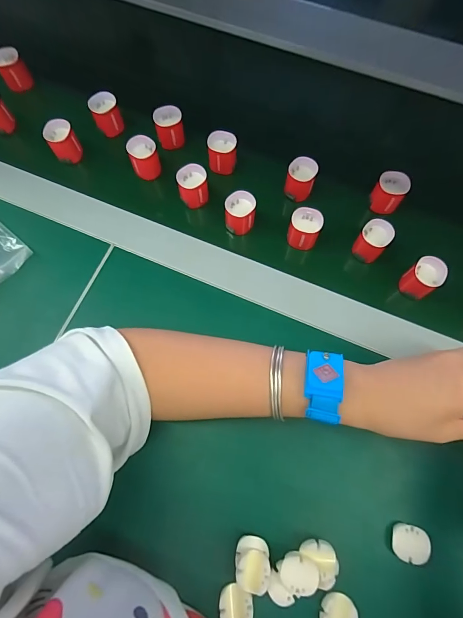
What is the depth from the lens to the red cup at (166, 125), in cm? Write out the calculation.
Opposite edges: (165, 105), (174, 150)
Actual size across the line of sight ≈ 5.2 cm
Apparent size = √((174 - 165)² + (150 - 105)²) = 46 px
Focal length ≈ 360 px
Depth = focal length · actual size / apparent size = 360 · 5.2 / 46 = 40.7 cm
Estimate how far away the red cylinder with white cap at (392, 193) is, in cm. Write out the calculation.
Opposite edges: (400, 171), (376, 214)
Actual size across the line of sight ≈ 5.1 cm
Apparent size = √((400 - 376)² + (214 - 171)²) = 49 px
Depth = focal length · actual size / apparent size = 360 · 5.1 / 49 = 37.5 cm
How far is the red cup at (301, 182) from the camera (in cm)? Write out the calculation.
Opposite edges: (307, 157), (292, 200)
Actual size across the line of sight ≈ 4.9 cm
Apparent size = √((307 - 292)² + (200 - 157)²) = 46 px
Depth = focal length · actual size / apparent size = 360 · 4.9 / 46 = 38.3 cm
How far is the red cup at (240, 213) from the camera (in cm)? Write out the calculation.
Opposite edges: (240, 190), (240, 236)
Actual size across the line of sight ≈ 4.7 cm
Apparent size = 236 - 190 = 46 px
Depth = focal length · actual size / apparent size = 360 · 4.7 / 46 = 36.8 cm
